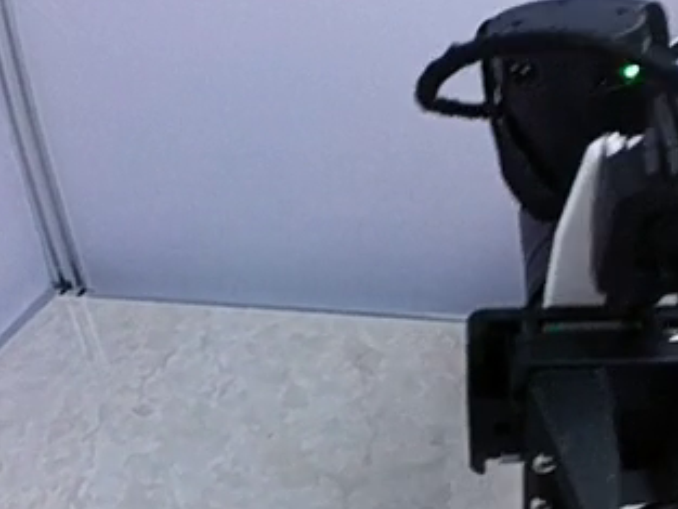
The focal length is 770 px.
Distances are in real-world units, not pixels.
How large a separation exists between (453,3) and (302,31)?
0.495ft

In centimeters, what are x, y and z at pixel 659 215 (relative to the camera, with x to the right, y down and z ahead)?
(6.8, -0.9, 15.5)

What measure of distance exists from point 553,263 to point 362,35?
21.27 inches

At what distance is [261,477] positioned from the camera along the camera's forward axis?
1.880ft

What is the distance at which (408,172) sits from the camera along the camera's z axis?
2.500 ft

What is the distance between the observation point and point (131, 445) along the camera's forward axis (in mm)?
626

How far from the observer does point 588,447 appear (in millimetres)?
184

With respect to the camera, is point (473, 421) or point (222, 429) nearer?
point (473, 421)

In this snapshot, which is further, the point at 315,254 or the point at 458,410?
the point at 315,254

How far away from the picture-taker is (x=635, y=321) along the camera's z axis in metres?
0.208

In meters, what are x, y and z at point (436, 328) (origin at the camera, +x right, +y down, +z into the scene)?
(0.093, 0.070, 0.722)

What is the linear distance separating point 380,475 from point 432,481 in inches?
1.59

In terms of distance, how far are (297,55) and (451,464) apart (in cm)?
41.8

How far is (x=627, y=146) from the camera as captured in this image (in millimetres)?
155

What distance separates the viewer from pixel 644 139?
0.152 m

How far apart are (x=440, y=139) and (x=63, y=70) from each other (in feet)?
1.437

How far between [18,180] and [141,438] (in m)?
0.417

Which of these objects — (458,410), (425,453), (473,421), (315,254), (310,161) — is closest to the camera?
(473,421)

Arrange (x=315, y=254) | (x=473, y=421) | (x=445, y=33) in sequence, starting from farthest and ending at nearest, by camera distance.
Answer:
(x=315, y=254) > (x=445, y=33) > (x=473, y=421)

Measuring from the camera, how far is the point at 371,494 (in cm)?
54.1

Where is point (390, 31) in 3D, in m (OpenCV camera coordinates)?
(0.047, -0.210, 0.699)

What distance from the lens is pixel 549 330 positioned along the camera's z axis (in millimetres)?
213

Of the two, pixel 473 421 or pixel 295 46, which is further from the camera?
pixel 295 46
